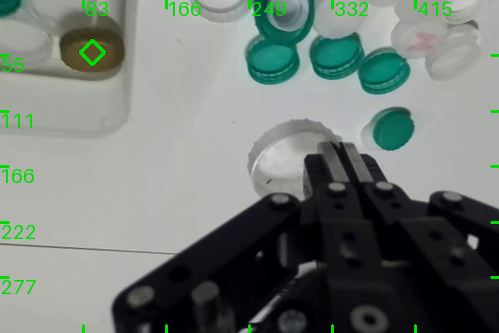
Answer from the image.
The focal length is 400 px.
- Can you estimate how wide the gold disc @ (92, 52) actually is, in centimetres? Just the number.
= 3.8
